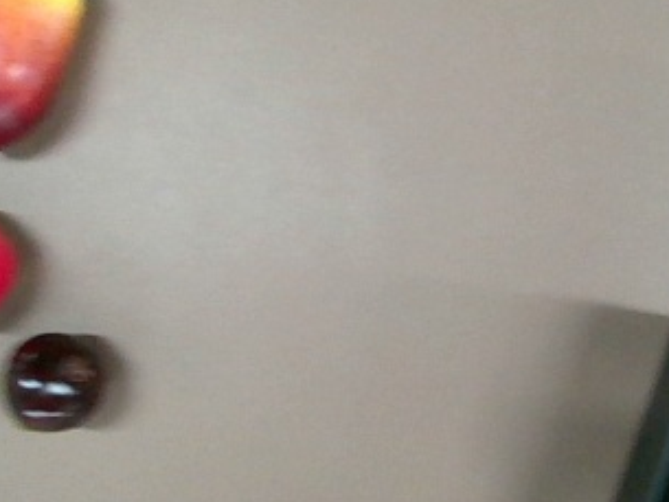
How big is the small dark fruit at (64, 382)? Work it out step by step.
Real span ~ 5.6 cm
Opposite edges: (5, 382), (104, 382)
Span in pixels = 104 - 5 = 99 px
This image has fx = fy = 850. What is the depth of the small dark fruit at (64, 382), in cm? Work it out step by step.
Depth = focal length * real span / span in pixels = 850 * 5.6 / 99 = 48.1 cm
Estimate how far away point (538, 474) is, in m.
0.53
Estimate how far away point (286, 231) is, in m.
0.54
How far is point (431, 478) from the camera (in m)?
0.54
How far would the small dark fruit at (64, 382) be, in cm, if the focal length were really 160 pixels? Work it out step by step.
Depth = focal length * real span / span in pixels = 160 * 5.6 / 99 = 9.1 cm
